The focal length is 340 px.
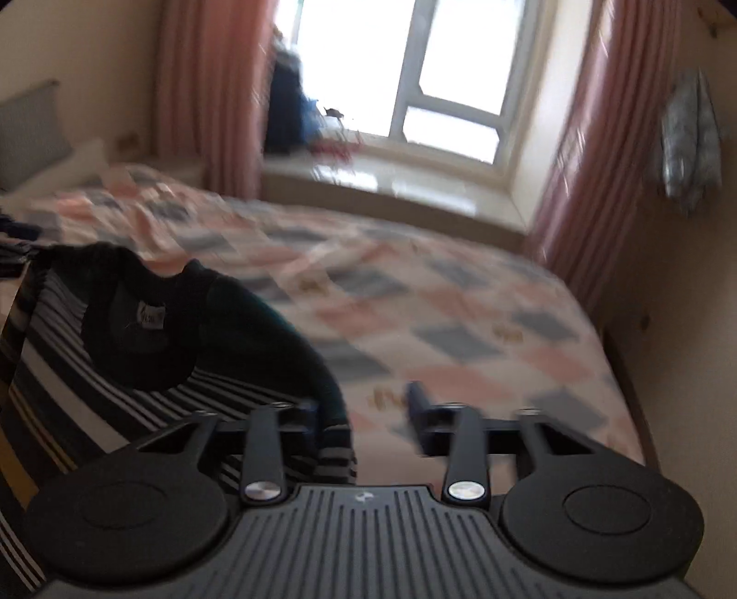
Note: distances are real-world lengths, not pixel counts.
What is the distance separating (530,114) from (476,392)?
1.994 meters

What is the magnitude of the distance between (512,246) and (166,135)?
198.8cm

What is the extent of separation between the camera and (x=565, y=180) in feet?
4.259

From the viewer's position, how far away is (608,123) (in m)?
1.079

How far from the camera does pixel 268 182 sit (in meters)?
1.658

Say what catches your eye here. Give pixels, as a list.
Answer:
- sweater (137, 350)

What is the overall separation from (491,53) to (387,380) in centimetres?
223.9

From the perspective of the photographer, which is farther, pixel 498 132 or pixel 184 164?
pixel 498 132

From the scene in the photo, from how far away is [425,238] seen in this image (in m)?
1.065

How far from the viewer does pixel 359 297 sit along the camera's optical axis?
2.637 feet

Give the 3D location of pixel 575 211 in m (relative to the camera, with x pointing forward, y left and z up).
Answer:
(1.351, -0.969, 0.479)

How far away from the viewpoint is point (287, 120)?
71.15 inches

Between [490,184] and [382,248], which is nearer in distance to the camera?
[382,248]

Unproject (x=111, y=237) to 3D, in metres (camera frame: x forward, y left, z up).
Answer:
(0.797, 0.761, 0.225)

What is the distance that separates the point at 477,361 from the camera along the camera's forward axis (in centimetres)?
67.2

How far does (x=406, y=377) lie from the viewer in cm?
61.4

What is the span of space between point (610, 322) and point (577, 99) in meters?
1.239

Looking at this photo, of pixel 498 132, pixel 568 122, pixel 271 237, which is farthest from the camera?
pixel 498 132
